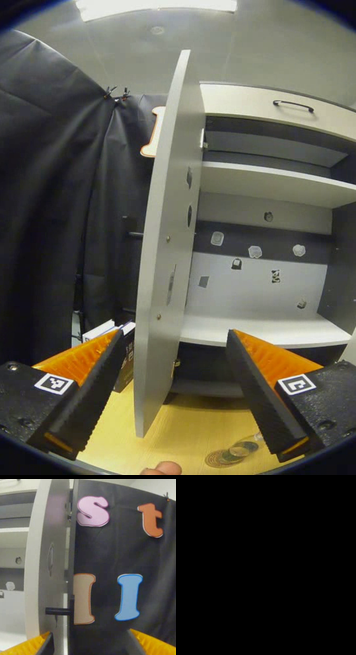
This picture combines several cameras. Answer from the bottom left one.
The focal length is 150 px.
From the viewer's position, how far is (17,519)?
65.8 centimetres

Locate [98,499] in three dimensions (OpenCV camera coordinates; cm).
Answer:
(6.4, -46.7, 79.5)

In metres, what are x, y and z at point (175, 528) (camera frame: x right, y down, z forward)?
(0.596, -0.307, 0.828)

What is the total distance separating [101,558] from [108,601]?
0.866ft

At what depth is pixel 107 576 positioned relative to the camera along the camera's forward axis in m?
0.752

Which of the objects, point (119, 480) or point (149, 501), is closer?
point (149, 501)

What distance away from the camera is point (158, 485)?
138.3 centimetres

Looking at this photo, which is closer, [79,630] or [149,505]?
[79,630]

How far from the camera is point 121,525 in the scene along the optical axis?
2.600 ft

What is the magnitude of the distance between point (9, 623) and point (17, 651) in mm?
666

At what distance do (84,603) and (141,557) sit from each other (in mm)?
426

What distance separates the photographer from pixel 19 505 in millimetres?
509

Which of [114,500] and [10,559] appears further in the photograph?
[114,500]

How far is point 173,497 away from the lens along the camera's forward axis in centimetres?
91.2

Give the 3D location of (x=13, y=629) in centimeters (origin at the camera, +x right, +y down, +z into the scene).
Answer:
(-38.1, 36.2, 60.5)

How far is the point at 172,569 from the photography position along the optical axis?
77.5cm

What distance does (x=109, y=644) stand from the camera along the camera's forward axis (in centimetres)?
72.6

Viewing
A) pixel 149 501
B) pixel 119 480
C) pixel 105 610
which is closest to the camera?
pixel 105 610

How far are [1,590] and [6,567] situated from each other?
0.447ft

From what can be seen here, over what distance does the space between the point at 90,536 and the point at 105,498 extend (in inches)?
12.63

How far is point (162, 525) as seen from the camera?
826mm

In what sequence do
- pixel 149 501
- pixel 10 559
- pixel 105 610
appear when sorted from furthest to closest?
pixel 149 501, pixel 105 610, pixel 10 559

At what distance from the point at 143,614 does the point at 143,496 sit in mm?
872
